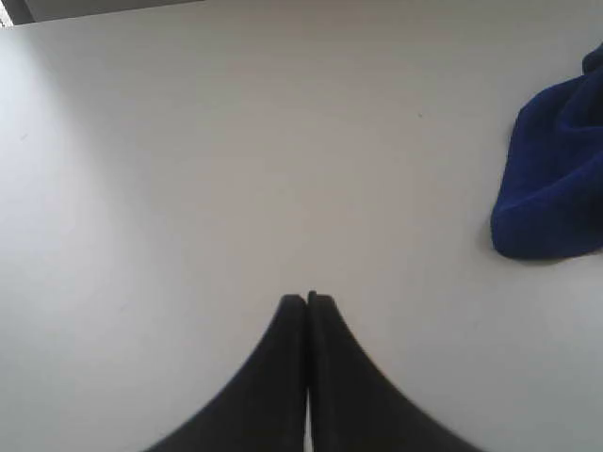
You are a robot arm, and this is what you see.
How far in front of the end effector tip, along its axis, is the blue towel at 557,179? Answer in a sentence.
Looking down the gripper's axis, the fingertips are behind the blue towel at 557,179 by 20.3 centimetres.

What's the sideways correction so the jaws line up with the blue towel at 557,179? Answer in a sentence.
Measured sideways from the fingers, the position of the blue towel at 557,179 is 17.3 centimetres right.

